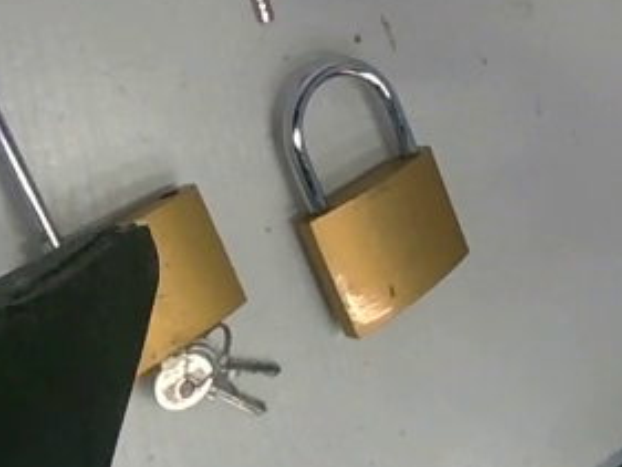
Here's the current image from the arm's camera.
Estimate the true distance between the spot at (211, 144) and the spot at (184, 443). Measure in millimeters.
103 mm
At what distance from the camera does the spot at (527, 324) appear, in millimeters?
409 mm
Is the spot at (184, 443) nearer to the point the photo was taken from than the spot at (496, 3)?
yes
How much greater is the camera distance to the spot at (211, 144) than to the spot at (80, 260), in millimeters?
182 mm
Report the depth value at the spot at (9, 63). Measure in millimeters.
268 mm
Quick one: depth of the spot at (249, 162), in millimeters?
318 mm
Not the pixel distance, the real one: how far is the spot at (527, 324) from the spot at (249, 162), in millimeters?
169 mm
